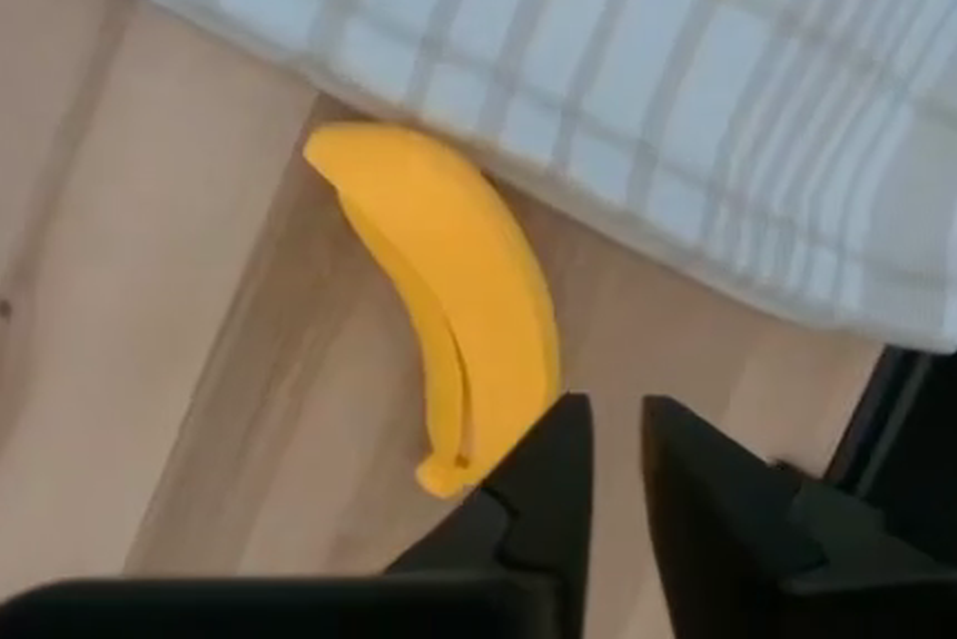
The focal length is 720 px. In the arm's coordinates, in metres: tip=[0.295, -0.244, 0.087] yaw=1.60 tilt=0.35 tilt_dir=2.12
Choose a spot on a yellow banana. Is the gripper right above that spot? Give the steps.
Yellow banana: pixel (457, 301)
Spot straight below the gripper: (518, 342)
Offset right in the picture ≈ -0.014 m
Offset up in the picture ≈ 0.009 m
Picture right, in the arm's axes = (cos(yaw), sin(yaw)) = (cos(1.60), sin(1.60)) = (-0.029, 1.000)
Picture up, in the arm's axes = (-sin(yaw), cos(yaw)) = (-1.000, -0.029)
Move = offset right · picture right + offset up · picture up = -0.014 · (-0.029, 1.000) + 0.009 · (-1.000, -0.029) = (-0.009, -0.014) m
Target = tip + move = (0.295, -0.244) + (-0.009, -0.014) = (0.286, -0.258) m
Length of the move = √((-0.009)² + (-0.014)²) = 0.017 m
Lined up (within 0.02 m)? 0.017 < 0.02, so yes
